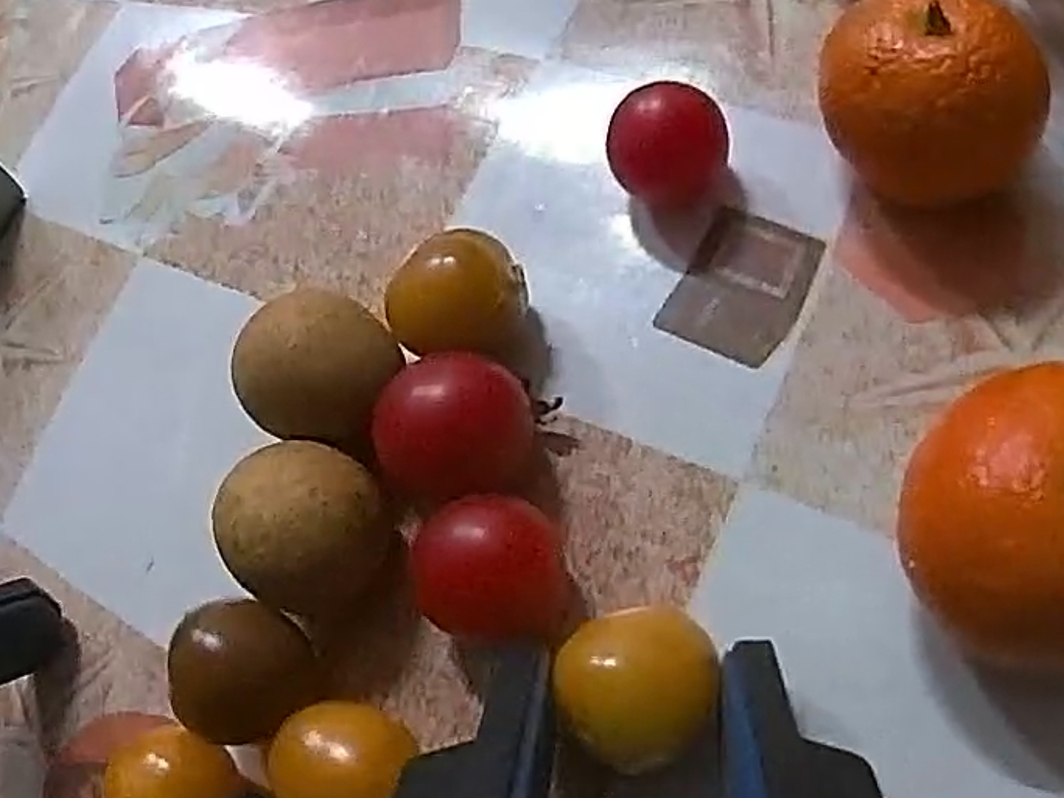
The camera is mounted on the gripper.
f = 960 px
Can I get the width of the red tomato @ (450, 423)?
Roughly 23 millimeters
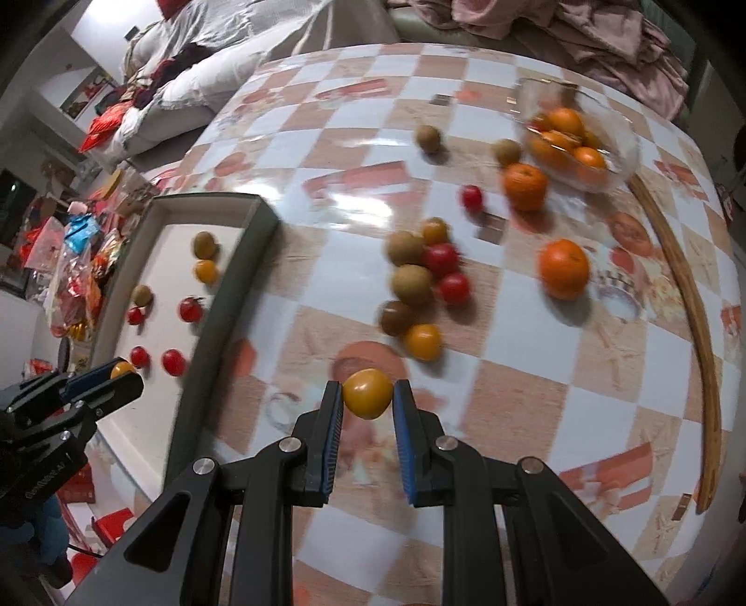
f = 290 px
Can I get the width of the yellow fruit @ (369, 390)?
Roughly 21 millimeters
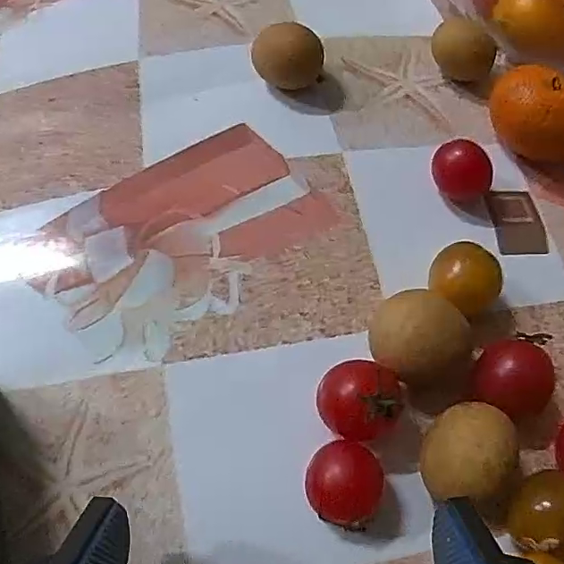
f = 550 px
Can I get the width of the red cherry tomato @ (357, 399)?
Roughly 21 millimeters
